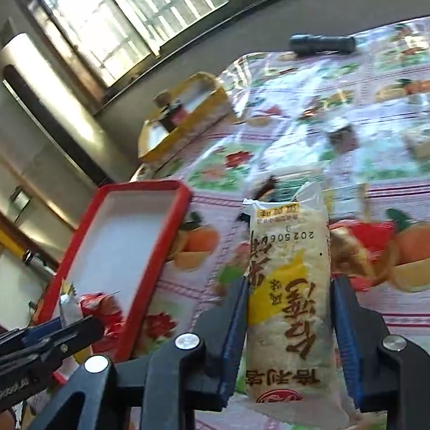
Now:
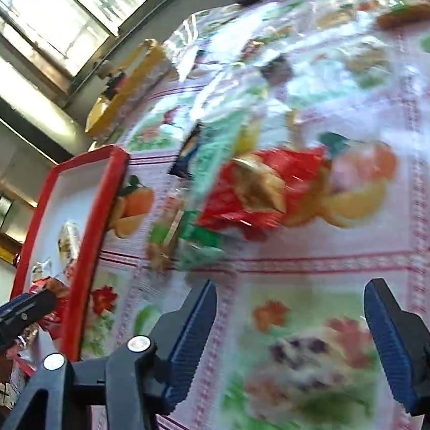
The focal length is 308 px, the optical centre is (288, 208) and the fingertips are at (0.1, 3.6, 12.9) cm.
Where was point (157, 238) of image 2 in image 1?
[228, 279]
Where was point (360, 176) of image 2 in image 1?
[421, 251]
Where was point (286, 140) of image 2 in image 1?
[359, 211]
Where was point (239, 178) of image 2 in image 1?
[330, 244]
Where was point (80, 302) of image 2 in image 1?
[135, 325]
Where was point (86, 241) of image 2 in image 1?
[148, 270]
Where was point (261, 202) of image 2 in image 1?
[350, 268]
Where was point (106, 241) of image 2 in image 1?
[165, 271]
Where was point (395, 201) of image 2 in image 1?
out of view
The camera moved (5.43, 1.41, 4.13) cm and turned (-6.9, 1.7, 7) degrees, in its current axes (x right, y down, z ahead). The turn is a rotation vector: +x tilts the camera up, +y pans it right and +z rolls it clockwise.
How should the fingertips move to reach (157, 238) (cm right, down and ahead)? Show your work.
Same point in image 1: (228, 279)
Lens distortion: too large to triangulate
Estimated depth ≈ 24.3 cm
Right of the camera ≈ -11.1 cm
Down from the camera ≈ 2.6 cm
From the fingertips = (right, down, depth) - fingertips = (-11.1, 2.6, 24.3) - (0.1, 3.6, 12.9) = (-11.2, -1.0, 11.4) cm
Would closing now pinch that exact spot? no
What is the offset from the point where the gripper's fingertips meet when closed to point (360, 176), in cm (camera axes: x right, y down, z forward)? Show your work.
Same point in image 1: (421, 251)
Lens distortion: too large to triangulate
Estimated depth ≈ 18.7 cm
Right of the camera = (x - centre x) * depth / focal length = (360 - 288) * 18.7 / 308 = 4.4 cm
Down from the camera = (y - centre y) * depth / focal length = (176 - 208) * 18.7 / 308 = -1.9 cm
From the fingertips = (right, down, depth) - fingertips = (4.4, -1.9, 18.7) - (0.1, 3.6, 12.9) = (4.3, -5.5, 5.8) cm
Would closing now pinch that exact spot? no
